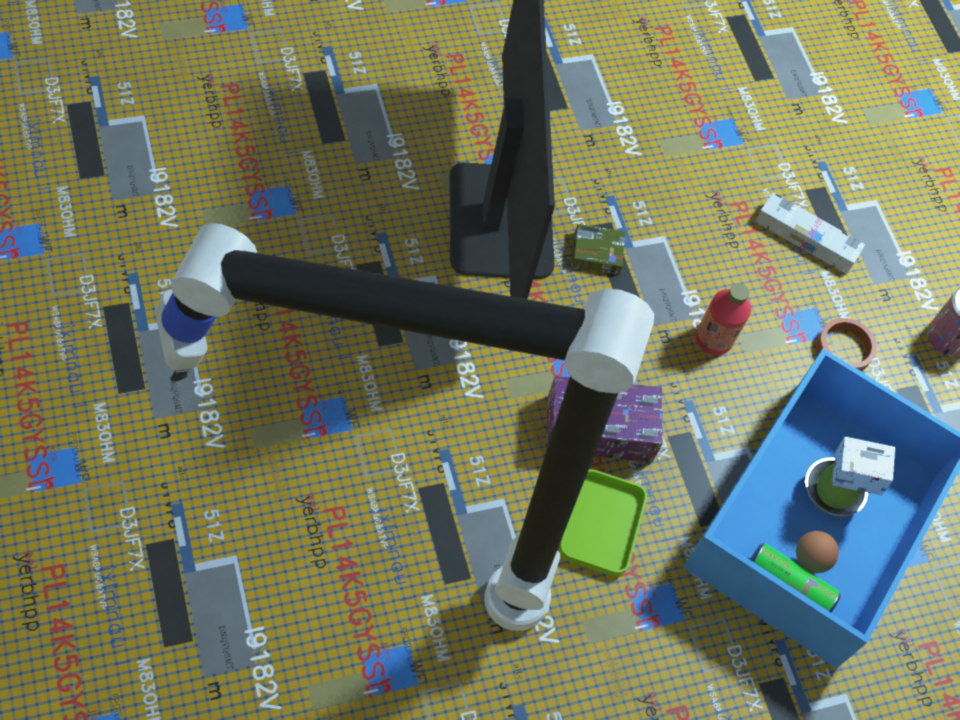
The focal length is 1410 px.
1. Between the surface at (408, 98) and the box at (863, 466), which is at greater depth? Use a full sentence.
Ranking the surface at (408, 98) and the box at (863, 466) by depth, the farther comes out as the surface at (408, 98).
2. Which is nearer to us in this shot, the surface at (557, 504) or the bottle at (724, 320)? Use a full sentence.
The surface at (557, 504) and the bottle at (724, 320) differ in depth, and the closer of them is the surface at (557, 504).
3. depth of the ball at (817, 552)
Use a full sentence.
Along the camera's viewing axis, the ball at (817, 552) is 6.6 ft out.
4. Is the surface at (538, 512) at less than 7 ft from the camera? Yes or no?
Yes.
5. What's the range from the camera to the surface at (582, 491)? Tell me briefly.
The depth at the surface at (582, 491) is 6.9 ft.
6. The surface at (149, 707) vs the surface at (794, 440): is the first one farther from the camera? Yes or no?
No.
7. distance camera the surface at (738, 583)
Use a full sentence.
The range from the camera to the surface at (738, 583) is 6.6 ft.
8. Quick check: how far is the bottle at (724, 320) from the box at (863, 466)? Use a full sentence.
Taking depth into account, the bottle at (724, 320) and the box at (863, 466) are 1.0 ft apart.
